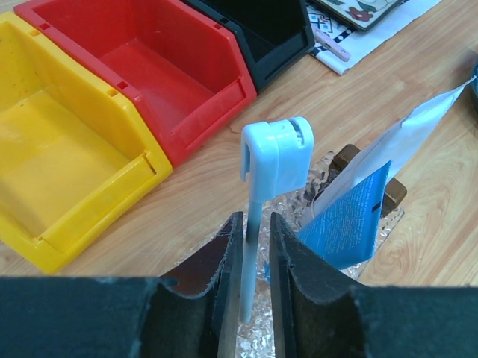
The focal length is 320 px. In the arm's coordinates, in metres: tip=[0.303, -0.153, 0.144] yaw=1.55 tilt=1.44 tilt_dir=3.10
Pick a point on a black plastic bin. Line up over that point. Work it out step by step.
Black plastic bin: at (267, 22)
Going straight down, the gripper lands at: (256, 219)
Offset right in the image: about 0.026 m
Offset up in the image: about 0.319 m
Image right, in the arm's axes = (cos(yaw), sin(yaw)) = (cos(1.55), sin(1.55)) = (0.021, 1.000)
Image up, in the arm's axes = (-sin(yaw), cos(yaw)) = (-1.000, 0.021)
Move = offset right * image right + offset up * image up = 0.026 * (0.021, 1.000) + 0.319 * (-1.000, 0.021) = (-0.318, 0.033) m
New position = tip + move = (0.303, -0.153) + (-0.318, 0.033) = (-0.015, -0.120) m
Distance to move = sqrt((-0.318)^2 + 0.033^2) = 0.320 m
Lined up to begin with (within 0.02 m)? 0.320 >= 0.02, so no
